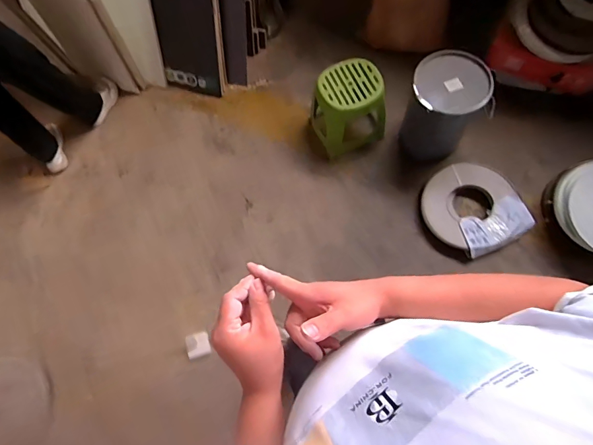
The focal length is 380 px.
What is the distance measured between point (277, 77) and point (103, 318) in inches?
54.52

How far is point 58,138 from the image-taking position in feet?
6.278

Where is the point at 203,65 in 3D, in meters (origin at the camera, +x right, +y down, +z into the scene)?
(-0.456, -0.771, 1.887)

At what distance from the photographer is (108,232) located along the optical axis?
173.8 centimetres

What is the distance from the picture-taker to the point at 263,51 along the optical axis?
2.020m

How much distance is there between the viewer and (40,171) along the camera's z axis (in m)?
1.856

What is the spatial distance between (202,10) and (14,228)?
4.349 feet

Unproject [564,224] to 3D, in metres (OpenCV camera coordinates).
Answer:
(1.029, 0.006, 1.474)

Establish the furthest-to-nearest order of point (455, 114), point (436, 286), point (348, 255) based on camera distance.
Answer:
point (348, 255) > point (455, 114) > point (436, 286)

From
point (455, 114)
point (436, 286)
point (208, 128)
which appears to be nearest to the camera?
point (436, 286)

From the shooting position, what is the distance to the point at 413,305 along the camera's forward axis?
0.468 meters

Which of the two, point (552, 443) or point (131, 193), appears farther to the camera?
point (131, 193)

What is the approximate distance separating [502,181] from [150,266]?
1.510 m

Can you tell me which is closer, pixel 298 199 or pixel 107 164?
pixel 298 199

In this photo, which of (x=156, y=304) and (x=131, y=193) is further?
(x=131, y=193)

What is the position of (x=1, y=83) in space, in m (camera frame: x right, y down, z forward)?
(-1.217, -0.574, 1.584)

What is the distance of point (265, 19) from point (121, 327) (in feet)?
5.418

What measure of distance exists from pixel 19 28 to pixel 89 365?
149.7 cm

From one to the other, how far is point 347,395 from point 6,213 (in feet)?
6.689

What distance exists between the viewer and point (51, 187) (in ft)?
6.043

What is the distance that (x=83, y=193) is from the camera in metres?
1.827

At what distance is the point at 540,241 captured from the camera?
4.960ft

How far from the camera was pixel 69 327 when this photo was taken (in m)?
1.639
